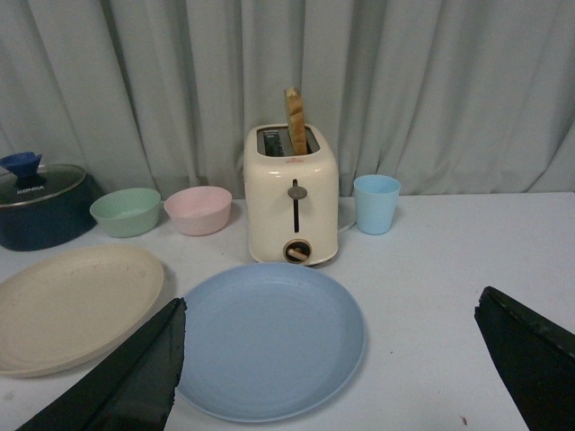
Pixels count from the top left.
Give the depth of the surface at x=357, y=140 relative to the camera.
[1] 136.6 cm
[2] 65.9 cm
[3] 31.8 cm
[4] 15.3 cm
2
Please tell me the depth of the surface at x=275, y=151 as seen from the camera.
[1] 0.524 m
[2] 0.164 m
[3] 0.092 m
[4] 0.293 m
1
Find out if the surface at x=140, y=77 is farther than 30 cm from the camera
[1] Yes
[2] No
1
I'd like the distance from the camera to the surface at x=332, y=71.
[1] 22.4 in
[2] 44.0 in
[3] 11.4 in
1
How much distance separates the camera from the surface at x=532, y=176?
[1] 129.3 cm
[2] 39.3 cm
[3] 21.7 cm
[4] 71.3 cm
4
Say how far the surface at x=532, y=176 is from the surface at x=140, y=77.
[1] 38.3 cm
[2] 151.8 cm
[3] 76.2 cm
3
